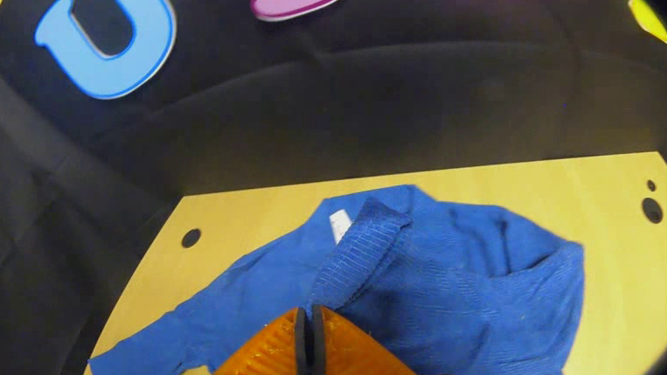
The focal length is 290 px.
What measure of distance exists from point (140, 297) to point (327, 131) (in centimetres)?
51.9

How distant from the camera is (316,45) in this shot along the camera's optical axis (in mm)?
308

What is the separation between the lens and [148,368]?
269 mm

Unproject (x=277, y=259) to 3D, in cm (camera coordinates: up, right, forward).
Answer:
(-12.3, -8.2, 39.9)

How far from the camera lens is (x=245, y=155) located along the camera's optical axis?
0.504 metres

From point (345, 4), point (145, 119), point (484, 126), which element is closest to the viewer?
point (345, 4)

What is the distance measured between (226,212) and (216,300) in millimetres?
238

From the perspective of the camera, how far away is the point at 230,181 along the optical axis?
0.580 m

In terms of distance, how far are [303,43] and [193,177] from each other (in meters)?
0.441

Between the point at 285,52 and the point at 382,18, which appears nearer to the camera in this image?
the point at 382,18

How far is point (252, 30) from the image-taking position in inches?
11.62

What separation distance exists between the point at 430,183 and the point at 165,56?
1.578 ft

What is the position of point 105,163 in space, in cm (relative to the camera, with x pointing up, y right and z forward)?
(8.2, -58.9, 54.5)

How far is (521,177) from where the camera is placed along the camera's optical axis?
1.253 feet

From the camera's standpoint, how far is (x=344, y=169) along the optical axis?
1.639ft

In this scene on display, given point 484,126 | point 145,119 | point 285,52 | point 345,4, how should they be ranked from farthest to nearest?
point 145,119, point 484,126, point 285,52, point 345,4

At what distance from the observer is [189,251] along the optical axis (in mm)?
493

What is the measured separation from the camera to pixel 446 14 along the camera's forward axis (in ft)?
0.784

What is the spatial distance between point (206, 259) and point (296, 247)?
0.192 metres

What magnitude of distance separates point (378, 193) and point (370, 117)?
132mm

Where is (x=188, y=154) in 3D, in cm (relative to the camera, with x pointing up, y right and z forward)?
(8.1, -29.9, 51.8)

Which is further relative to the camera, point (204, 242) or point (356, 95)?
point (204, 242)

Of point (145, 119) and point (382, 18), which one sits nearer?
point (382, 18)
